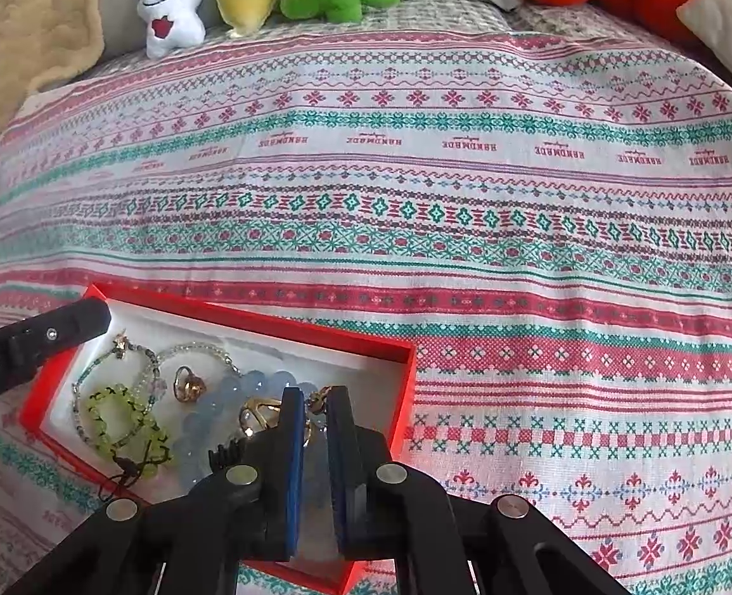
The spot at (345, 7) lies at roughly 43 cm from the camera.
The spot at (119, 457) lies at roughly 13 cm from the camera.
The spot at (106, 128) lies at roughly 34 cm from the camera.
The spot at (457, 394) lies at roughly 18 cm from the camera.
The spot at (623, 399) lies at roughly 16 cm from the camera.
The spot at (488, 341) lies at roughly 19 cm from the camera.
